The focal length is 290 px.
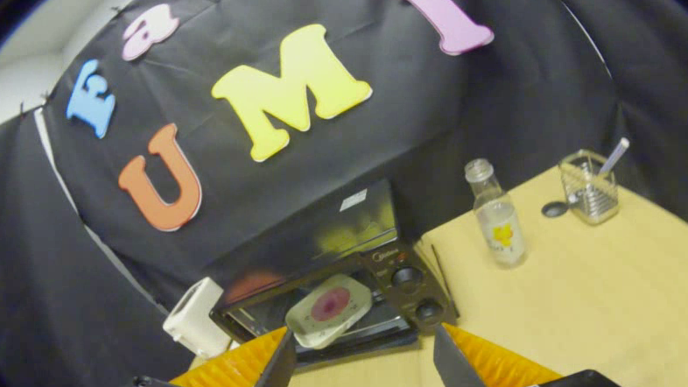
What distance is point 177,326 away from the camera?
0.537 m

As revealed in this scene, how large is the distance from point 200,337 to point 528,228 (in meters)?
0.798

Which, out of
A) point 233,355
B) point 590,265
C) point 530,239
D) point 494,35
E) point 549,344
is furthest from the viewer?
point 494,35

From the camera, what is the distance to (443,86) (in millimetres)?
609

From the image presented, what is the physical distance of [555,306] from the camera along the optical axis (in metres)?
0.254

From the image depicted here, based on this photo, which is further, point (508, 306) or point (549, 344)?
point (508, 306)

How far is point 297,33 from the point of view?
2.030 feet

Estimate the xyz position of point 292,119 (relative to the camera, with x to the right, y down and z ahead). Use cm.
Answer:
(-12.9, -21.3, 67.8)

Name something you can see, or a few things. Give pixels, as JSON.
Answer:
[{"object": "distant oven", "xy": [330, 299]}]

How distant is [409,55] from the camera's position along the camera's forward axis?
0.599 meters

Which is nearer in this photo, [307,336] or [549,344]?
[549,344]

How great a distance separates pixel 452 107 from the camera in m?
0.621

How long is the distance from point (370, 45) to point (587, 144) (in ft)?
2.274

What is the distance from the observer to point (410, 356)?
31.9 centimetres

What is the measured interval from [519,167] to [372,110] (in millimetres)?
420

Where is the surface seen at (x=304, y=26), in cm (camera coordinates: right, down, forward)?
(-11.0, -50.5, 61.1)

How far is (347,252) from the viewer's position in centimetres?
31.5

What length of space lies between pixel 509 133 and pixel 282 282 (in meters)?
0.656
